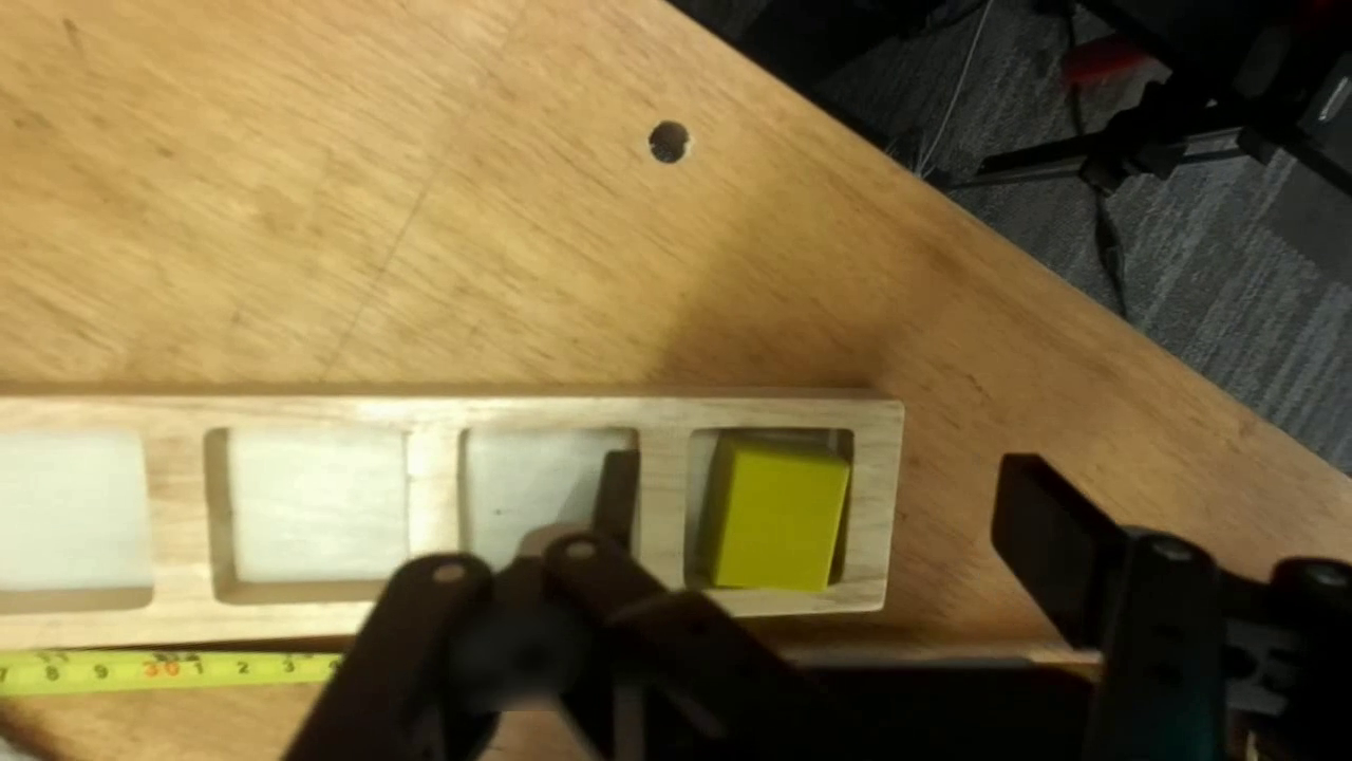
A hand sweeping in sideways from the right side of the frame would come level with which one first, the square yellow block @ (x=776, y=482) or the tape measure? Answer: The square yellow block.
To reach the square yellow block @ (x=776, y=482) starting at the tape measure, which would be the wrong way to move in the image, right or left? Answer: Left.
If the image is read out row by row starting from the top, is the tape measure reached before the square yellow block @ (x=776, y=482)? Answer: No.
